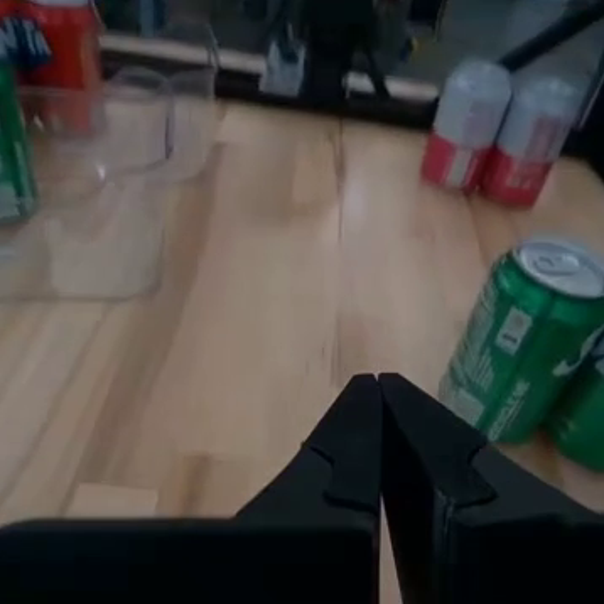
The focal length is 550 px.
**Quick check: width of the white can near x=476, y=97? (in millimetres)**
61 millimetres.

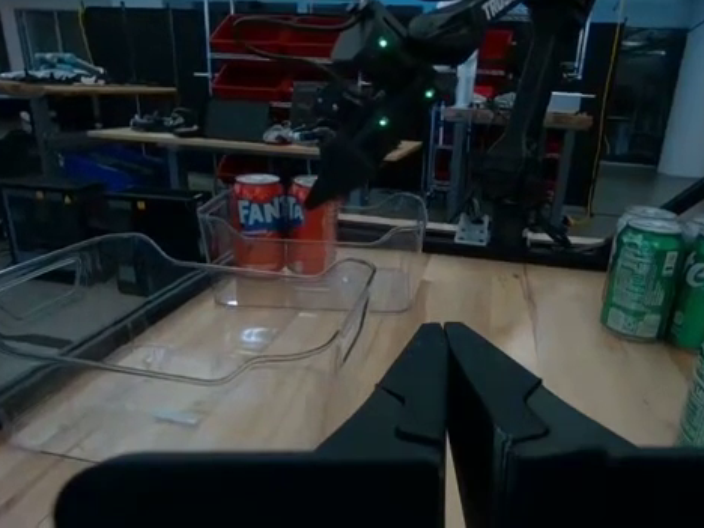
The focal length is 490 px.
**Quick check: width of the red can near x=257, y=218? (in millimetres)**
64 millimetres.

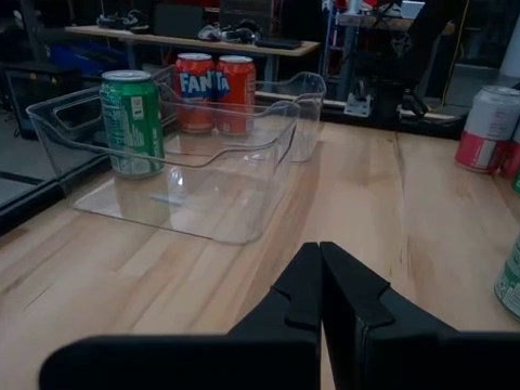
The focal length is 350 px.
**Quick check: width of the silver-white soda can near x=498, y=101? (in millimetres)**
65 millimetres.

